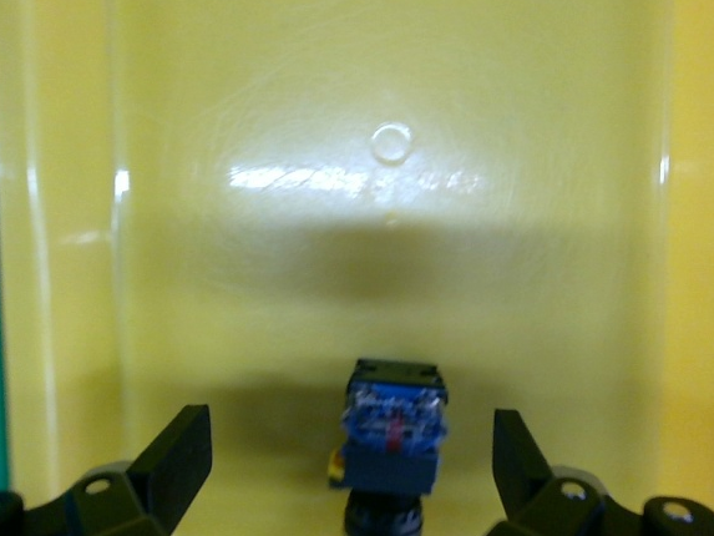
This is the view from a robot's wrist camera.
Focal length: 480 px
Measure the gap from the fingertips to the button located at (391, 436).

I'd put it at 1.5 cm.

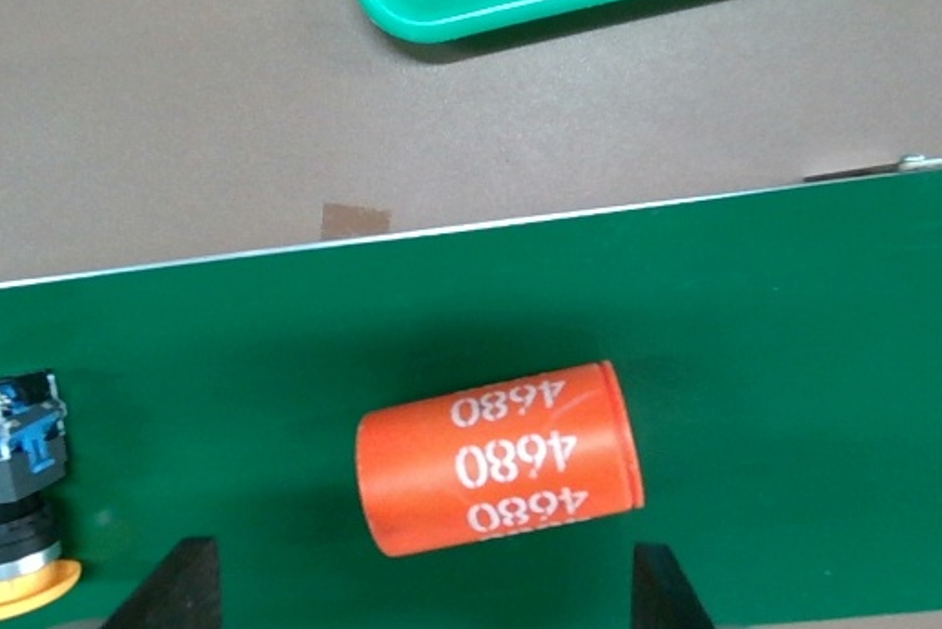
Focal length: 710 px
Measure the gap from the fingertips to the orange cylinder located at (496, 458).

I'd put it at 3.4 cm.

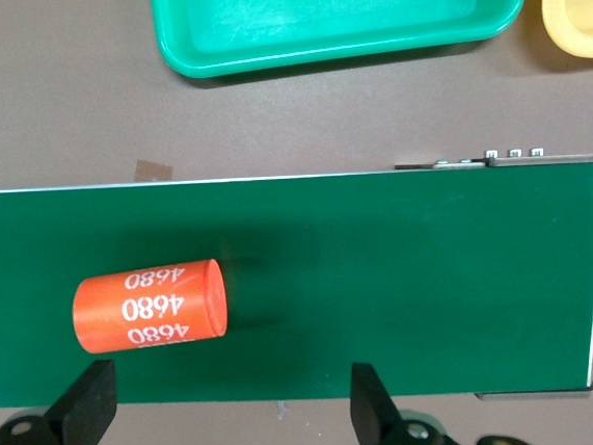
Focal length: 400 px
Measure the gap from the fingertips to the orange cylinder located at (152, 307).

I'd put it at 5.9 cm.

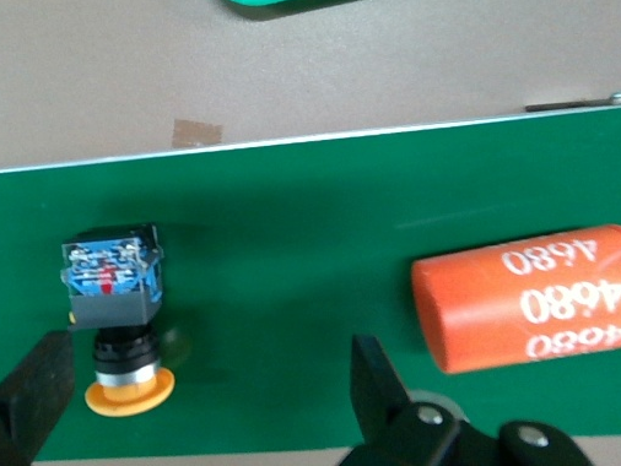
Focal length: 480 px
Measure the gap from the fingertips to the yellow-capped black push-button located at (115, 301).

I'd put it at 4.7 cm.

